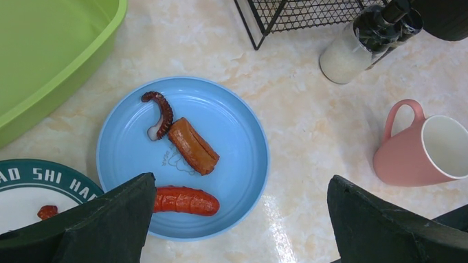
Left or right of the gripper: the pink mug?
right
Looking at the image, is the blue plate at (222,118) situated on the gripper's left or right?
left
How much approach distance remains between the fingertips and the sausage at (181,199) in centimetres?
8.2
